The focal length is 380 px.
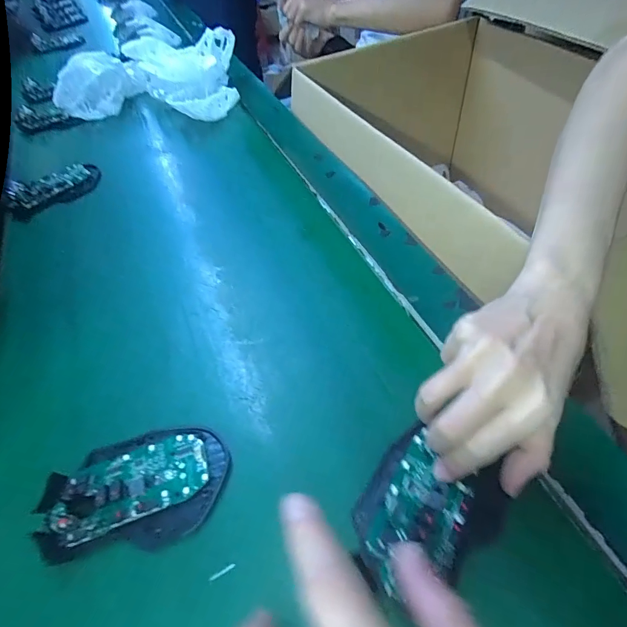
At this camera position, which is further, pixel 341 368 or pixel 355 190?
pixel 355 190

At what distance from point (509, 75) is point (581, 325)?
59.5 cm

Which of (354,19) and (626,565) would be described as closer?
(626,565)

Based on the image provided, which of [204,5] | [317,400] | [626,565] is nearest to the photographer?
[626,565]

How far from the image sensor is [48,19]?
948 millimetres

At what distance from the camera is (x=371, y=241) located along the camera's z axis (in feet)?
1.249

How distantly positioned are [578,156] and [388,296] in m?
0.171

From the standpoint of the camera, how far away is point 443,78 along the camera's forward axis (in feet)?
2.109

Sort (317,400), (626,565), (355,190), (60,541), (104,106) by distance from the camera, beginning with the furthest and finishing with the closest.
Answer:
(104,106)
(355,190)
(317,400)
(60,541)
(626,565)

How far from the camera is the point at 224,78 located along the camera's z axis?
63.0 cm

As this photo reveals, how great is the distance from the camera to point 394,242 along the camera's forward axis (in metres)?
0.378

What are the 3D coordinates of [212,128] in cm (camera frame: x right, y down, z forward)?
(-14.9, -27.4, 57.4)

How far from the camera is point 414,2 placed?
75.8cm

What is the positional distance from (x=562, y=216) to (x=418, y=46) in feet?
1.728

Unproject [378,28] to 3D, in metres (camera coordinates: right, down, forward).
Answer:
(0.137, -0.594, 0.799)

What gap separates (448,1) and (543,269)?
31.52 inches

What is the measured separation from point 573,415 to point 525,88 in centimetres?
60.8

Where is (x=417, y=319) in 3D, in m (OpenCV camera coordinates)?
(0.090, 0.006, 0.322)

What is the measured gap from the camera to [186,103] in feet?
1.779

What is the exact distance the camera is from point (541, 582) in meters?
0.200

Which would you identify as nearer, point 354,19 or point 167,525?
point 167,525

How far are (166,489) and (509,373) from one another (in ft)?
0.720

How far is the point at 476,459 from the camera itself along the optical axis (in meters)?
0.198
